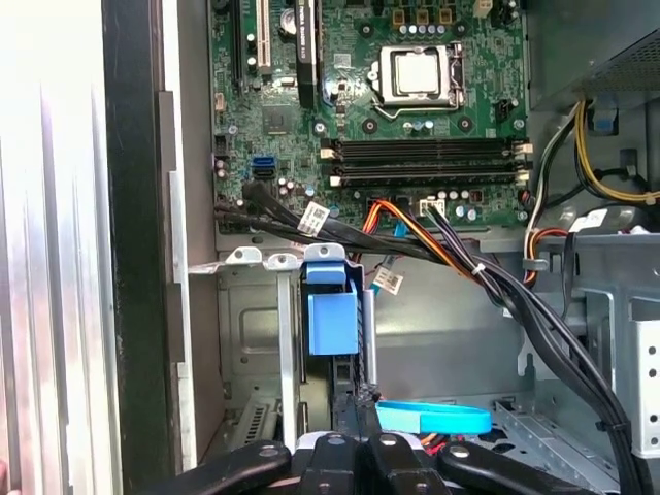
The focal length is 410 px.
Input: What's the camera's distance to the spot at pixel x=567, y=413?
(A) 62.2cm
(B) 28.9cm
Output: (B) 28.9cm
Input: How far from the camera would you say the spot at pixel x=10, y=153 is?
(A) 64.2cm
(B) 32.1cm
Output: (B) 32.1cm
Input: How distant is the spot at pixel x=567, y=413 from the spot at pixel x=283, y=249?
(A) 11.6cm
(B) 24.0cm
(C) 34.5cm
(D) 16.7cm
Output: (B) 24.0cm
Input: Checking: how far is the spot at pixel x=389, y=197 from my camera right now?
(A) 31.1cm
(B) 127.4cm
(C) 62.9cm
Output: (A) 31.1cm
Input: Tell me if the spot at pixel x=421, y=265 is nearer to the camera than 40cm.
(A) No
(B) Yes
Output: (B) Yes
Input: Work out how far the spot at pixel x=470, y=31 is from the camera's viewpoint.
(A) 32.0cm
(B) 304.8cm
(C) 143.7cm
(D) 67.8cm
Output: (A) 32.0cm
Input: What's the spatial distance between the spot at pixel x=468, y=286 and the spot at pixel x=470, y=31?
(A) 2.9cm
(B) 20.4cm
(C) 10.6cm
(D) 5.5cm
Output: (B) 20.4cm
